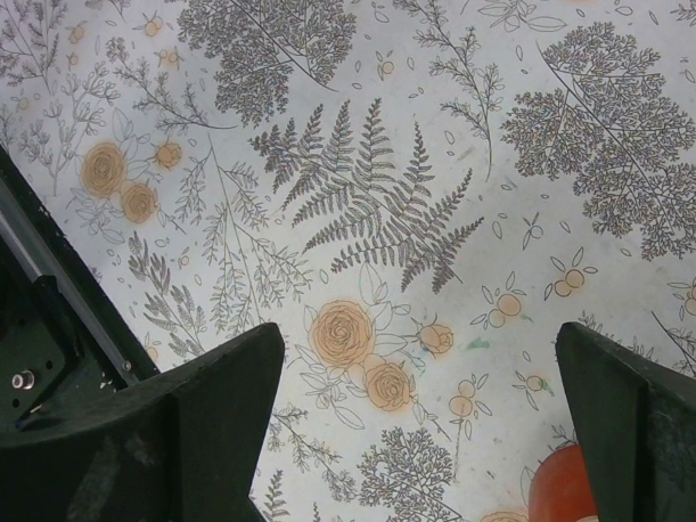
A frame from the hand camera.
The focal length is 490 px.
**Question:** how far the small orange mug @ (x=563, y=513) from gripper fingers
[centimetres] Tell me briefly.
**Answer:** 11.8 cm away.

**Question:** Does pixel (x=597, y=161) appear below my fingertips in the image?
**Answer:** No.

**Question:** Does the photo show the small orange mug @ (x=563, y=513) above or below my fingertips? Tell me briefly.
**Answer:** The small orange mug @ (x=563, y=513) appears below the fingertips in the photo.

